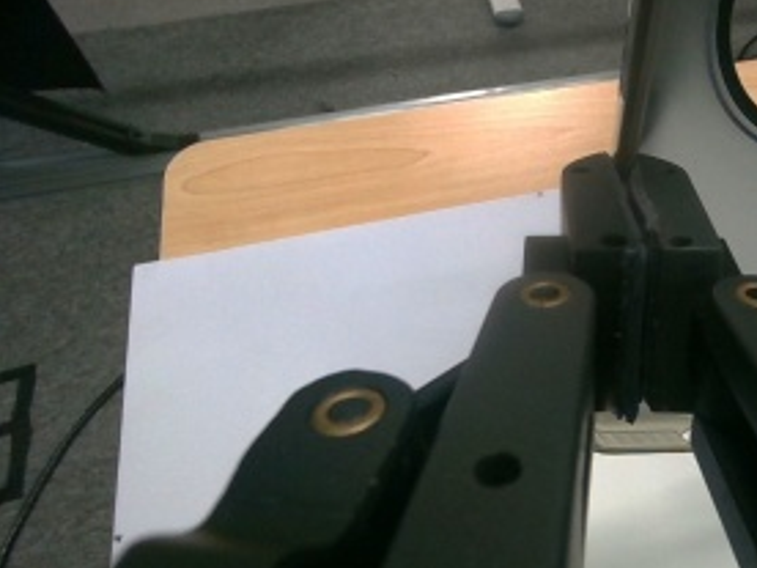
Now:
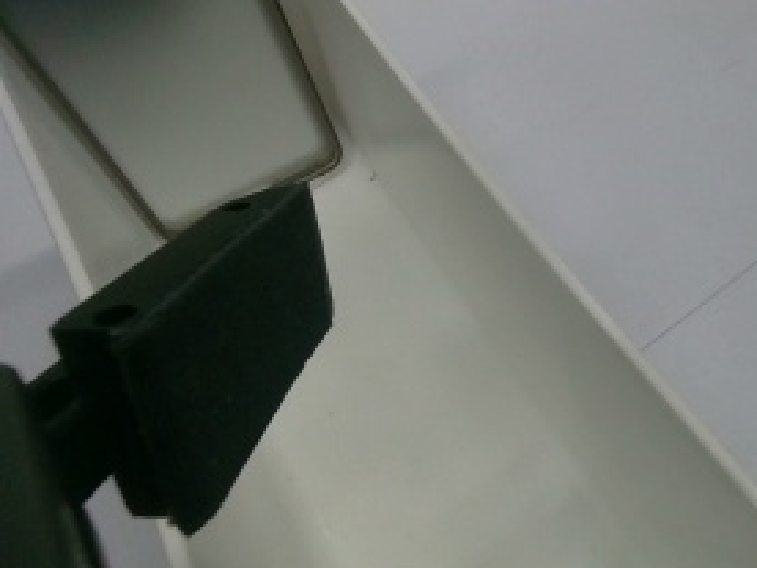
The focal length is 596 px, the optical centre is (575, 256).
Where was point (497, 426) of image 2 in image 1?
out of view
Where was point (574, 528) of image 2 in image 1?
out of view
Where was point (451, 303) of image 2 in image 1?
out of view
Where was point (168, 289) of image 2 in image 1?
on the gripper
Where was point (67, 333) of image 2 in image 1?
on the gripper
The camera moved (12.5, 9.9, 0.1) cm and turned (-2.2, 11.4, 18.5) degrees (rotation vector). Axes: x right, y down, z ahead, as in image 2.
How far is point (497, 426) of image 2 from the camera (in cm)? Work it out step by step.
Same point in image 1: out of view, so can't triangulate
Depth by eye ≈ 21.2 cm
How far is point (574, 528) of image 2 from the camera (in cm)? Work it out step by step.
Same point in image 1: out of view, so can't triangulate
Depth by eye ≈ 19.7 cm
